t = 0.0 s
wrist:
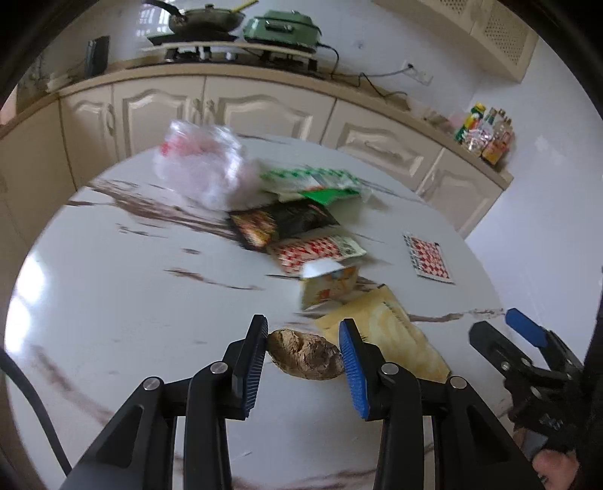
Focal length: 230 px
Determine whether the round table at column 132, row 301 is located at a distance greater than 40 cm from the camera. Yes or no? no
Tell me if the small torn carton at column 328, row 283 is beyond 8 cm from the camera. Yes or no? yes
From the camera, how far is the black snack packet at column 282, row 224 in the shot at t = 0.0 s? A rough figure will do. 25 cm
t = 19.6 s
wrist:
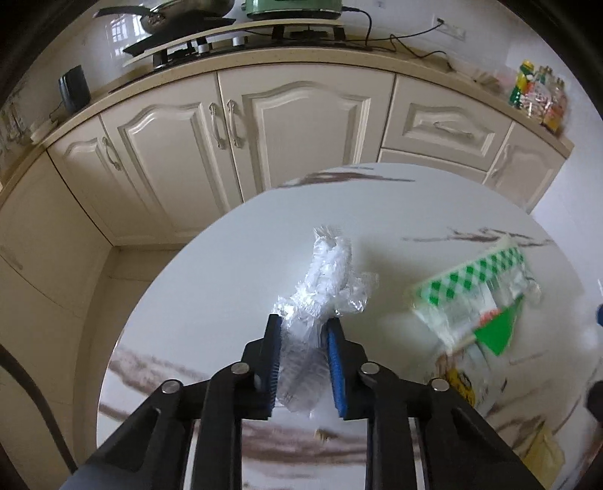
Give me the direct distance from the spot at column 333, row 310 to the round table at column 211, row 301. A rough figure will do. 7 cm
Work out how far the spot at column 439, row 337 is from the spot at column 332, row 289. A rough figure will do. 7 cm
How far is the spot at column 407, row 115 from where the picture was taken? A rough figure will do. 47 cm
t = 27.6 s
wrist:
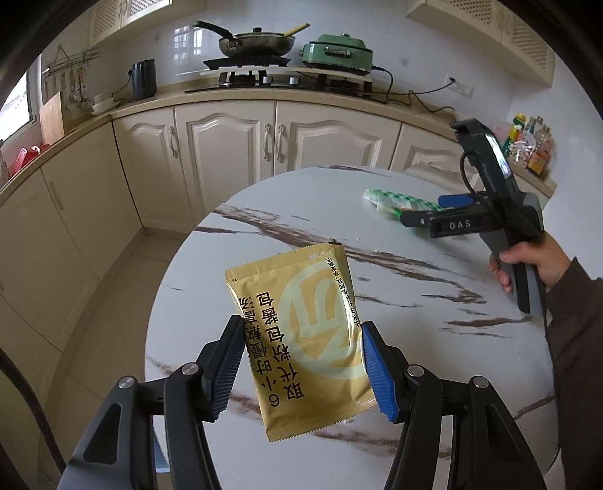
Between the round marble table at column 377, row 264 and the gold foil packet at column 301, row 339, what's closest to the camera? the gold foil packet
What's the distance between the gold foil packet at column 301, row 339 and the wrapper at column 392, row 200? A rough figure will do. 36 cm
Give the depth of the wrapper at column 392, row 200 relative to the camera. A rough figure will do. 39 cm
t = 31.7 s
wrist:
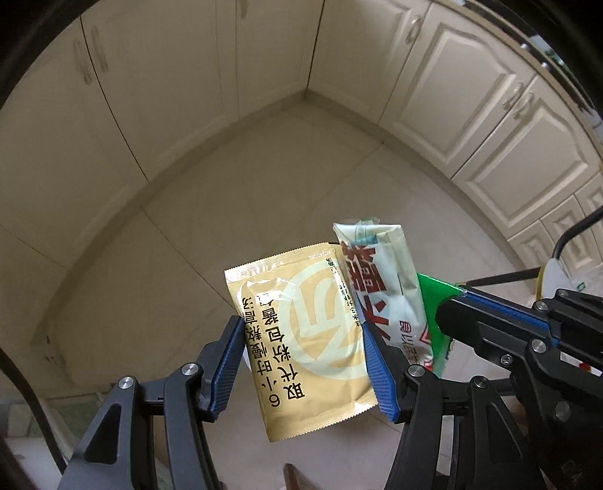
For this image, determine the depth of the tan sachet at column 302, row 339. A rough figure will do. 11 cm
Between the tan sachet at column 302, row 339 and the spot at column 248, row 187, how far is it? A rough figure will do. 82 cm
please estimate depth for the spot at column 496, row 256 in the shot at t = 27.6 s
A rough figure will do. 26 cm
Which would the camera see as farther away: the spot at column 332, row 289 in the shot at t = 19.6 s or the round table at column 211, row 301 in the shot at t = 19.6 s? the round table at column 211, row 301 in the shot at t = 19.6 s
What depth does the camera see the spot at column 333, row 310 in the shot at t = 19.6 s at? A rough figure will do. 12 cm
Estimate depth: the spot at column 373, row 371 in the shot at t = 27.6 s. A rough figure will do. 9 cm
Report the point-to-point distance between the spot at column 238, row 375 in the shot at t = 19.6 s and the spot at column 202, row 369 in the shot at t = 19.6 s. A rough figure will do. 6 cm
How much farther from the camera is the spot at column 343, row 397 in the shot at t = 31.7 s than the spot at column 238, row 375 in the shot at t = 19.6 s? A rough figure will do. 3 cm
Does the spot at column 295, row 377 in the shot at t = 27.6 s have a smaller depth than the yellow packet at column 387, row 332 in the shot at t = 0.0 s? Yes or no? yes
